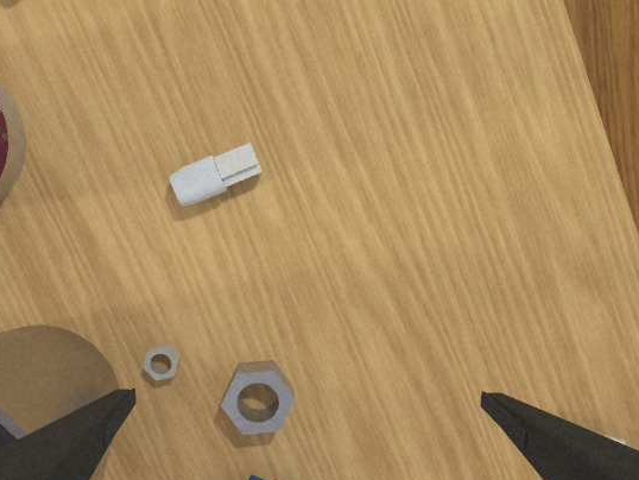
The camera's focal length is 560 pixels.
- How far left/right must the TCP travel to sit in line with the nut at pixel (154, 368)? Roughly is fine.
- left 0.06 m
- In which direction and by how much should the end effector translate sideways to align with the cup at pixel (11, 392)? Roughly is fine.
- left 0.08 m
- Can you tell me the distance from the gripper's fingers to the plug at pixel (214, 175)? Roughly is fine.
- around 0.10 m
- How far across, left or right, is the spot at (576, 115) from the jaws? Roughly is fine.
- right 0.11 m
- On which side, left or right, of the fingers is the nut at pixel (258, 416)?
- left
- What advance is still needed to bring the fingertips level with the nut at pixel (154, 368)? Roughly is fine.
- around 0.07 m
